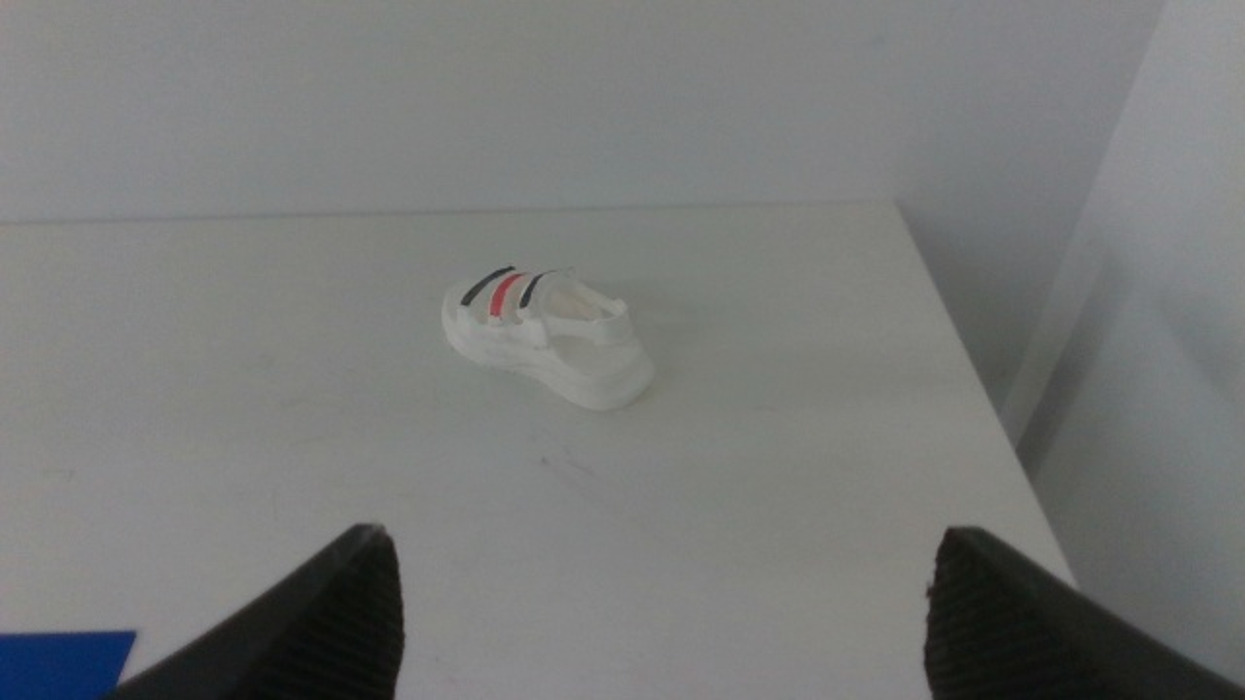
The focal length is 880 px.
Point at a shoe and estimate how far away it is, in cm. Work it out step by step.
Location: (549, 335)
Edge pixels: (532, 378), (573, 277)
Span in pixels = √((573 - 532)² + (378 - 277)²) = 109 px
Actual span ≈ 6.0 cm
Depth = focal length · actual span / span in pixels = 880 · 6.0 / 109 = 48.4 cm
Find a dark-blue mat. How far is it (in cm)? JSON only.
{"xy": [57, 654], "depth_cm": 36.0}
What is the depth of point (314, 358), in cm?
49.6
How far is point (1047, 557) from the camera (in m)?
0.395
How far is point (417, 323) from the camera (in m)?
0.520
